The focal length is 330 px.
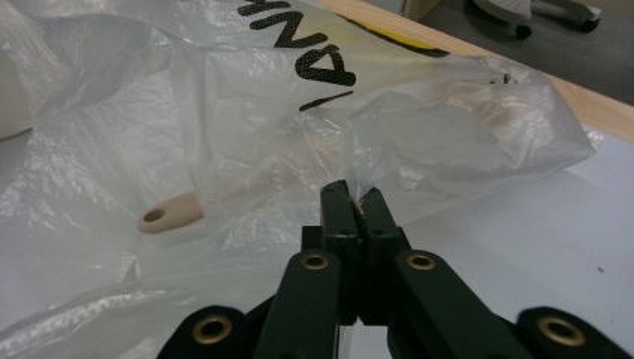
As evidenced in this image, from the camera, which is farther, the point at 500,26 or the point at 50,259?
the point at 500,26

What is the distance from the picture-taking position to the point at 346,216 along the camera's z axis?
0.085 meters

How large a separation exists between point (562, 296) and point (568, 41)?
5.816 feet

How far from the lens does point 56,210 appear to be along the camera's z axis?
247 mm

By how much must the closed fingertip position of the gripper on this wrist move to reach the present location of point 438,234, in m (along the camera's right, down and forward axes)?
(0.086, 0.036, 0.140)

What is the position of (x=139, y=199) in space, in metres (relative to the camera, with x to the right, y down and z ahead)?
(-0.135, 0.016, 0.246)

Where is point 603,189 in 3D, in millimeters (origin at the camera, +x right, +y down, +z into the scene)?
(250, 9, 280)

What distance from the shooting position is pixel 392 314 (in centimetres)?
6.9

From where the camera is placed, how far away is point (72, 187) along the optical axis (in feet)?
0.832

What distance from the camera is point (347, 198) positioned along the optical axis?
96mm

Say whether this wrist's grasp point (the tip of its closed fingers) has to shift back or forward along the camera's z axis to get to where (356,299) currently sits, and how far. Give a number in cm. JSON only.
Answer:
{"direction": "back", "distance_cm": 3.5}

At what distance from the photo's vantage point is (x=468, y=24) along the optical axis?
1574 mm

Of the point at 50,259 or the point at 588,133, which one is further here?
the point at 588,133

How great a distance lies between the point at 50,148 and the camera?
0.877 feet

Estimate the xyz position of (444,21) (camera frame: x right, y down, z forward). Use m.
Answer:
(0.632, -0.776, 1.592)

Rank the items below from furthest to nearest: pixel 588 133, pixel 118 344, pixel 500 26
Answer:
1. pixel 500 26
2. pixel 588 133
3. pixel 118 344

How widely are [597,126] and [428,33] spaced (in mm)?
233

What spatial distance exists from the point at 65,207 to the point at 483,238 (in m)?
0.325

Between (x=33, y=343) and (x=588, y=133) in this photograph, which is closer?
(x=33, y=343)

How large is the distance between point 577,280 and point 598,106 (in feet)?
0.806

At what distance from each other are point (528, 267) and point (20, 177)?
407mm

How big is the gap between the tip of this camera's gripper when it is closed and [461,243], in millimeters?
176

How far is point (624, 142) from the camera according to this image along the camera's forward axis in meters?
0.311

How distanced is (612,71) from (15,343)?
1932 mm

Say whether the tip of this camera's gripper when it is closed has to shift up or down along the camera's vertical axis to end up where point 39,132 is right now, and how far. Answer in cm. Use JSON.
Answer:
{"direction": "up", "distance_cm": 4.7}

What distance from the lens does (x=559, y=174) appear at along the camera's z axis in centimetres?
28.9

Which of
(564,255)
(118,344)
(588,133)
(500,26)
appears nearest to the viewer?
(118,344)
